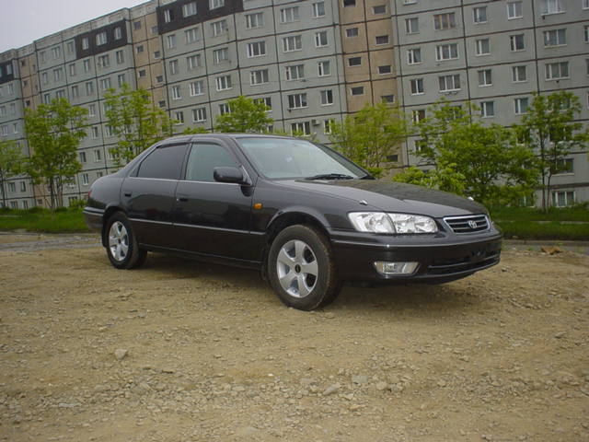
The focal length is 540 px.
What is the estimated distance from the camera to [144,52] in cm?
5666

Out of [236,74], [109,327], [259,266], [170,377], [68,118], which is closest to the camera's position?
[170,377]

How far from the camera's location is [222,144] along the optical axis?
5.70 m

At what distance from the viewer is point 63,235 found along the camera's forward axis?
16344mm

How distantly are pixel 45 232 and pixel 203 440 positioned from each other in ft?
57.7

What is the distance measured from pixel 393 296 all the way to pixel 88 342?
2.77 meters

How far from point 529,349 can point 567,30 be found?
4497cm

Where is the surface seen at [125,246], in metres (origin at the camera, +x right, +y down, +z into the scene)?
(-2.10, 0.31, 6.65)

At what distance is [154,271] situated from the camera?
664cm

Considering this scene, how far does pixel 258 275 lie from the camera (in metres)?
6.36

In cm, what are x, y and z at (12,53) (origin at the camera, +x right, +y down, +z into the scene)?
(-3636, -2153, 6906)

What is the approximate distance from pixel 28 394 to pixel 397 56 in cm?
4528

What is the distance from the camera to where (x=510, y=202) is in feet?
51.7

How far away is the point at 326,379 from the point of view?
10.6ft

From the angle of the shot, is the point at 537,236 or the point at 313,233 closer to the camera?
the point at 313,233

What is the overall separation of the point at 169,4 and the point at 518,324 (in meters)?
56.0

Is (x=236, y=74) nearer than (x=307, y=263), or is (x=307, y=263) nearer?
(x=307, y=263)

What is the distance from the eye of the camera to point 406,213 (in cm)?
439

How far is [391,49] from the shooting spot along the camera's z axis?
153 feet

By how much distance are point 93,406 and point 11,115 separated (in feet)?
254

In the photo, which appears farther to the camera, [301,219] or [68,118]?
[68,118]

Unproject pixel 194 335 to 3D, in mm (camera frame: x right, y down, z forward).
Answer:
(-754, 865, 4047)

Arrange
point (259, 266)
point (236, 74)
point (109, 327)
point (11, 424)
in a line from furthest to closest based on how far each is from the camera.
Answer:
point (236, 74) > point (259, 266) > point (109, 327) > point (11, 424)
